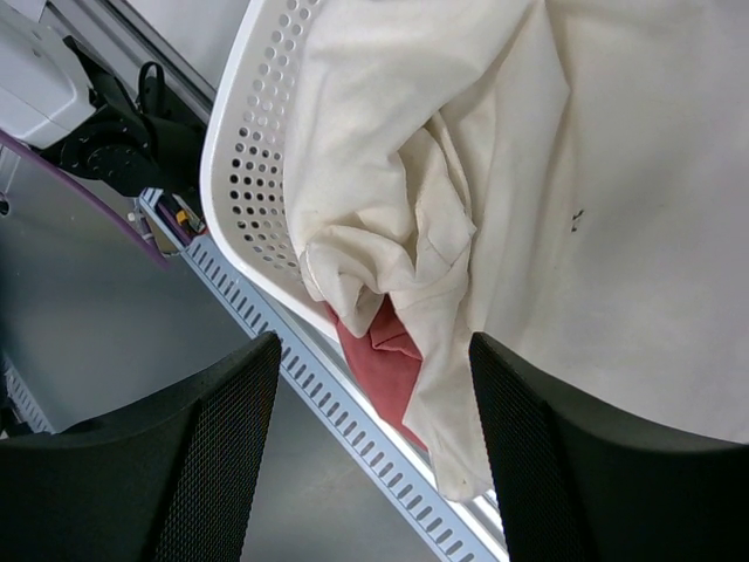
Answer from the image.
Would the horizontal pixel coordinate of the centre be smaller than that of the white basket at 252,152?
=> no
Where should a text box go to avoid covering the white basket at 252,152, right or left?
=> right
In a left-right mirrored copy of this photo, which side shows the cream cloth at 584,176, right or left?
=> left
